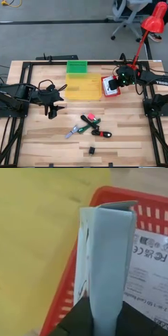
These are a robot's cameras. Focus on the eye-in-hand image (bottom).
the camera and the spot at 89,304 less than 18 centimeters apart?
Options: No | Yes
Yes
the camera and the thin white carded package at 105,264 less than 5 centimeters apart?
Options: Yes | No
No
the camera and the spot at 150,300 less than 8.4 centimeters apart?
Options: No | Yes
No
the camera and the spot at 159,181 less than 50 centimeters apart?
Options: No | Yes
Yes
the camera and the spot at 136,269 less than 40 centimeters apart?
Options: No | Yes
Yes
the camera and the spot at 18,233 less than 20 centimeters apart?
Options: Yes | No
No
